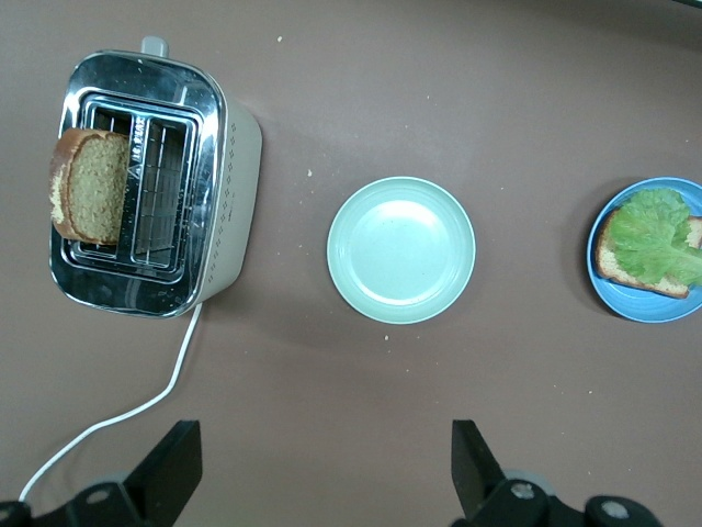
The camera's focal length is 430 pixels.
Distance of point (336, 434) from camera < 0.3 m?
=> nope
Estimate the camera's range to point (108, 198). (Unit: m) No need to be exact.
=> 0.41 m
Distance from camera to point (298, 491): does it exceed 0.3 m?
=> yep
how far away is point (289, 49) from the camera in this shot
(Unit: m) No need to be exact.
=> 0.56 m
What's the depth of point (355, 447) in this frame? (Unit: m) No need to be exact.
=> 0.63 m
Tell me: point (167, 156) or point (358, 378), which is nearer the camera?
=> point (167, 156)
